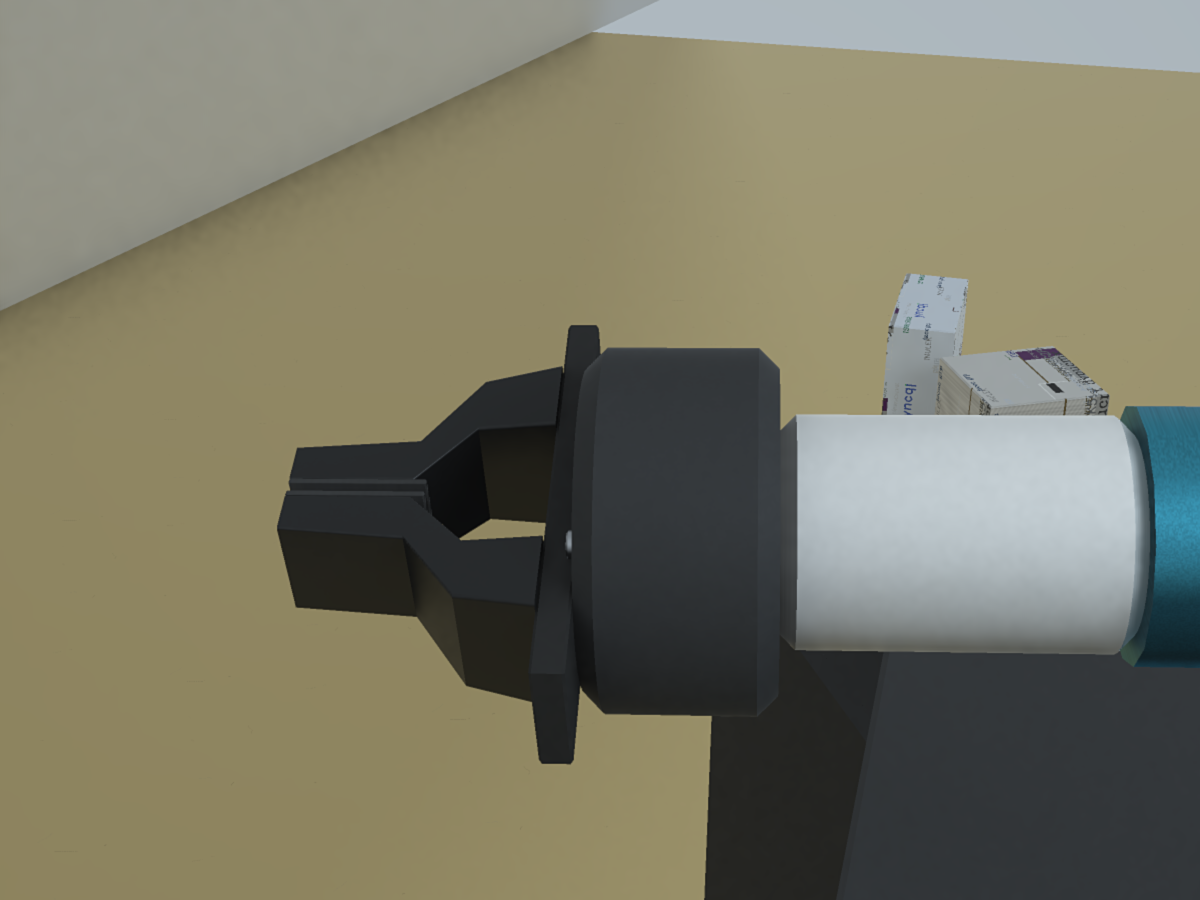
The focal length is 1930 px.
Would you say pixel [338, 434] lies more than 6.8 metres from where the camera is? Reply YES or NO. NO
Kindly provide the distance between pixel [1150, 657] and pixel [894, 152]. About 3.68 metres
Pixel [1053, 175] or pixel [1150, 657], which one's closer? Pixel [1150, 657]
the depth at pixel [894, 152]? About 3.92 metres
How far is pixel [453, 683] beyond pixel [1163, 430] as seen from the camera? About 1.85 metres
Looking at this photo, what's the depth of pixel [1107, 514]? About 0.32 metres
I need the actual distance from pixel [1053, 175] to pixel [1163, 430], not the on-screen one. About 3.60 metres
